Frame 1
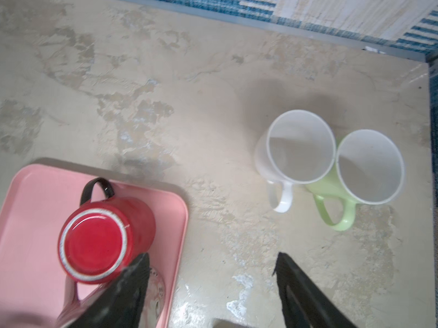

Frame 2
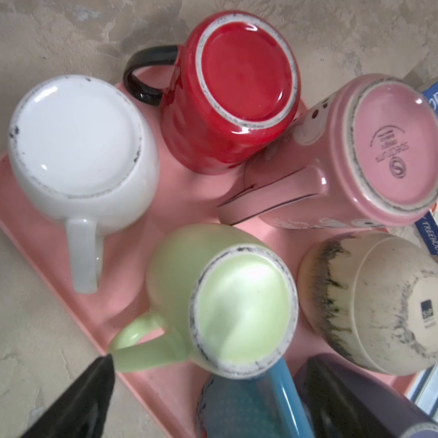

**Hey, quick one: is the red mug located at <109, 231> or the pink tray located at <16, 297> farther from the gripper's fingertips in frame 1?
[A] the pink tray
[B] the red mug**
A

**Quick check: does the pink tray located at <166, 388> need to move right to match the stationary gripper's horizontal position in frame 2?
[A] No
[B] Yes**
B

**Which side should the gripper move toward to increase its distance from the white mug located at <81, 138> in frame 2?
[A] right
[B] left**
A

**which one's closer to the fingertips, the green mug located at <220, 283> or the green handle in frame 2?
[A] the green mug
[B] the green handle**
A

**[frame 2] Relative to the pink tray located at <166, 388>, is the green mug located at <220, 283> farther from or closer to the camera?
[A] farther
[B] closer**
B

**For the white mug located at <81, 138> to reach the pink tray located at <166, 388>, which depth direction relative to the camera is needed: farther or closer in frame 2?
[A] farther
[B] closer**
A

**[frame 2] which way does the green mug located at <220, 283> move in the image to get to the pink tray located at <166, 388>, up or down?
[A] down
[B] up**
A

